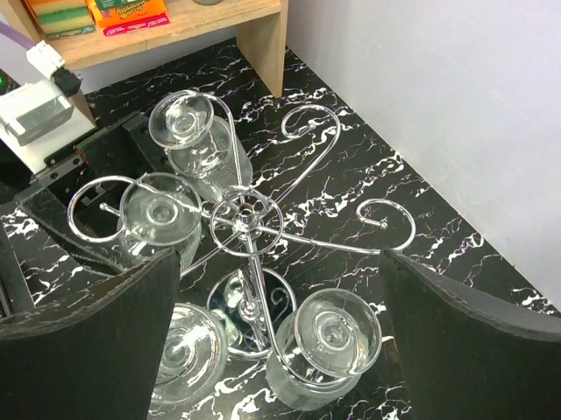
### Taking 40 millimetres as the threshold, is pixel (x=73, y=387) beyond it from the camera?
yes

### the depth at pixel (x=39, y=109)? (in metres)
0.229

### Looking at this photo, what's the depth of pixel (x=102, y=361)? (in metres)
0.085

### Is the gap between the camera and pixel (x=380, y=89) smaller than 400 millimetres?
no

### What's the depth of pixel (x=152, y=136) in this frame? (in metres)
0.280

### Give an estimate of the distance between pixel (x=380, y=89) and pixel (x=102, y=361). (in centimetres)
68.7

